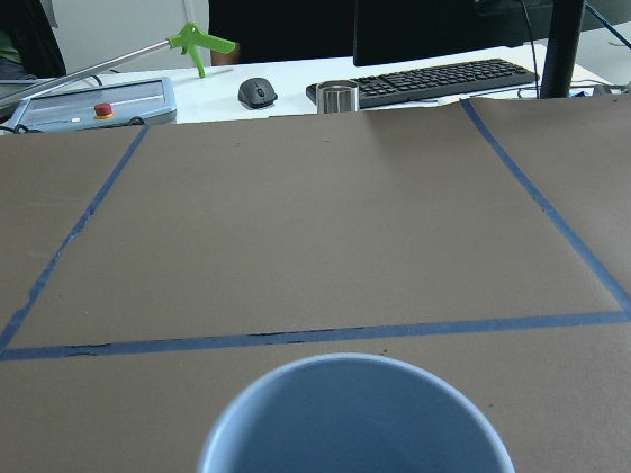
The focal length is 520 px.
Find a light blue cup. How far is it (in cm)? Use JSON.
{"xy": [337, 433], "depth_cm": 17.1}
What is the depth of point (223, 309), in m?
0.35
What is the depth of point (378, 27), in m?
0.68
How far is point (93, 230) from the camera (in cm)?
45.0
